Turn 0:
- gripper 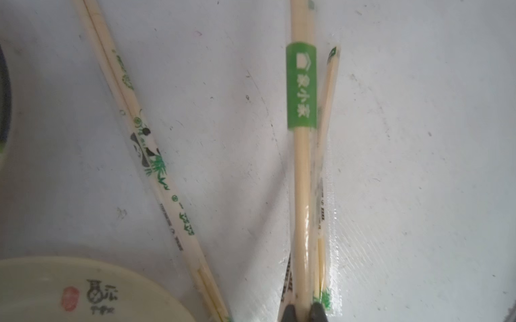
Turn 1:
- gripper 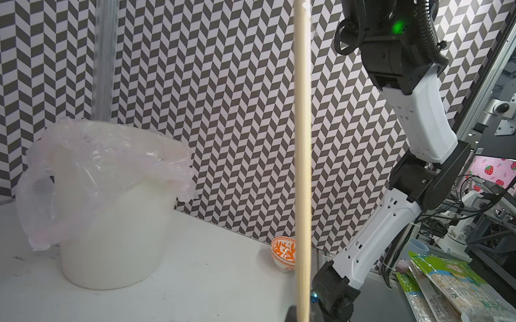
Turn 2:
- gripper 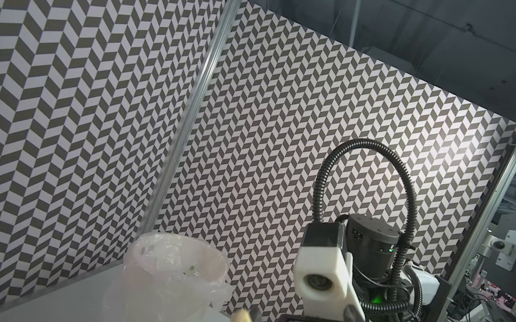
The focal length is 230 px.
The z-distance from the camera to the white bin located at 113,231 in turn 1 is 15.3 inches.
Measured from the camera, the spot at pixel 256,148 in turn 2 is 30.5 inches away.
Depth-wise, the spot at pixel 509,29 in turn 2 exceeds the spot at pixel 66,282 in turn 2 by 41.8 inches.
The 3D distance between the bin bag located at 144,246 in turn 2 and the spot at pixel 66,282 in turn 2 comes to 13.1 inches.
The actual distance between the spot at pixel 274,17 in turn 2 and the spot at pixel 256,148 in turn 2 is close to 15.8 inches.
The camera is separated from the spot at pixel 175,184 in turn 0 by 5.4 inches.
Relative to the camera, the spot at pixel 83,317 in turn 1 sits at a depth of 15.3 inches.
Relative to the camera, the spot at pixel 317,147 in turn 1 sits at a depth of 26.1 inches.
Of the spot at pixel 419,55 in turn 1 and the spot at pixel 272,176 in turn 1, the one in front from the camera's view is the spot at pixel 419,55 in turn 1.
